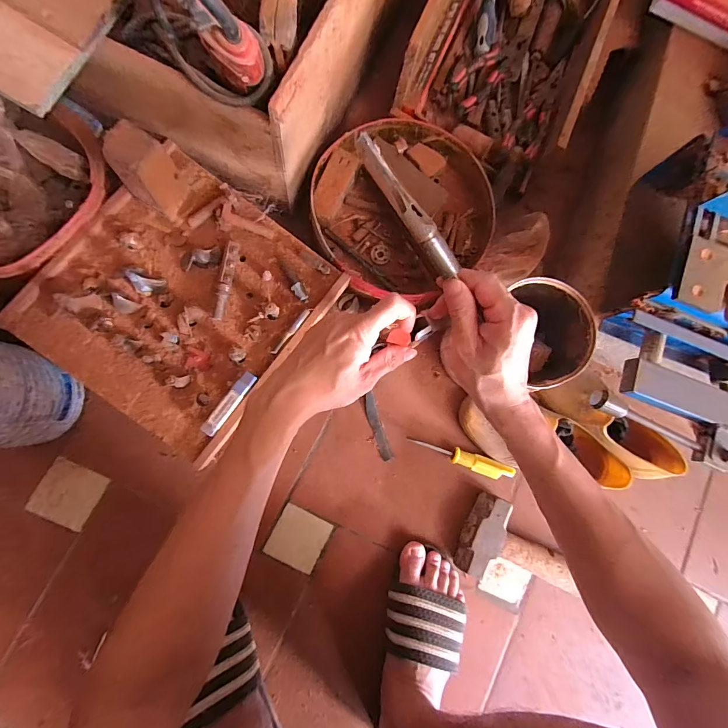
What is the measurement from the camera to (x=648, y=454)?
58.2 centimetres

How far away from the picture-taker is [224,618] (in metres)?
0.27

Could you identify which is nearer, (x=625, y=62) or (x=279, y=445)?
(x=279, y=445)

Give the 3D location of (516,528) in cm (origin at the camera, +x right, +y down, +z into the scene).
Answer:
(21.5, 23.1, 51.6)

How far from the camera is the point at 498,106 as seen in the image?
1.906ft

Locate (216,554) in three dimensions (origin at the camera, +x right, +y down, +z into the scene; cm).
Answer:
(-10.6, 13.7, 26.5)

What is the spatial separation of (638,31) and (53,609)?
46.52 inches

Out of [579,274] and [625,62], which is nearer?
[579,274]

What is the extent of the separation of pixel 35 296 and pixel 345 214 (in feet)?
1.37

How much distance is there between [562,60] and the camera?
594 millimetres

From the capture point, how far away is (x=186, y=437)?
0.46 metres

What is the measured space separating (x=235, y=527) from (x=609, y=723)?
64.2cm

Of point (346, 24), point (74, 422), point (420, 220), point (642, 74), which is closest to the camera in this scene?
point (420, 220)

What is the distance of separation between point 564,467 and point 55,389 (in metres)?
0.56

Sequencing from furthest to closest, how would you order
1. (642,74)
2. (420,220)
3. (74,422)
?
(642,74) → (74,422) → (420,220)

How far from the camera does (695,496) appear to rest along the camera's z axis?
59.5 centimetres

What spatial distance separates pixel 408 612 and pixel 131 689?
357mm

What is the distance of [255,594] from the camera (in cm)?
49.7

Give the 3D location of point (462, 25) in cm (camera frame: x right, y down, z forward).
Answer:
(15.5, -53.0, 57.6)

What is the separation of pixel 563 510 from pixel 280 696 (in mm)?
460

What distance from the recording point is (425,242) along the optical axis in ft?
0.99

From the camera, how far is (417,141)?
1.850 ft

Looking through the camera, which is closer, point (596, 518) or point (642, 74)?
point (596, 518)
